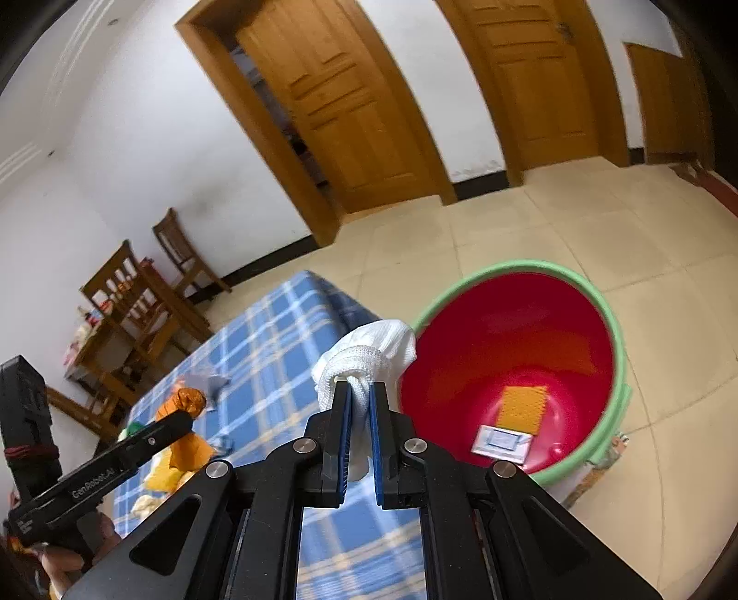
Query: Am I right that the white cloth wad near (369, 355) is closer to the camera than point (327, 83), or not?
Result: Yes
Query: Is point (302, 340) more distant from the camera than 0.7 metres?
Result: No
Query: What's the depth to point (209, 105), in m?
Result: 1.236 metres
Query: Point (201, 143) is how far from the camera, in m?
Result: 1.437 metres
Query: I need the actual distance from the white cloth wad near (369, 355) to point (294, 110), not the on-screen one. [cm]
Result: 213.0 centimetres
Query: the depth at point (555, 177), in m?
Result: 1.307 metres
